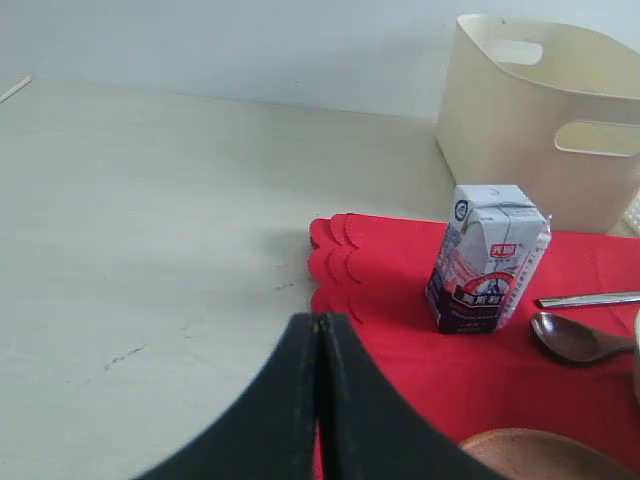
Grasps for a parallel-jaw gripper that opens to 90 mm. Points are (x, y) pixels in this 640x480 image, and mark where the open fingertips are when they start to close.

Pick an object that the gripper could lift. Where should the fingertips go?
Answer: [[429, 214], [559, 261]]

